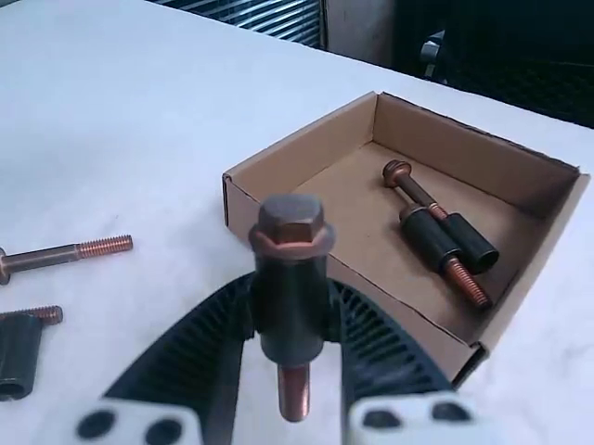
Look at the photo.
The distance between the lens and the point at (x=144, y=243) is 25 cm.
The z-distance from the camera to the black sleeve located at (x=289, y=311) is 12 cm.
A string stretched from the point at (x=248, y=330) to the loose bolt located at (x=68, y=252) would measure 16 cm.
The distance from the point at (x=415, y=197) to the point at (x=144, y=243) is 18 cm.
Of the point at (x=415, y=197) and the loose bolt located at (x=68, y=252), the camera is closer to the loose bolt located at (x=68, y=252).
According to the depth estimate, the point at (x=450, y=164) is 30 cm from the camera.
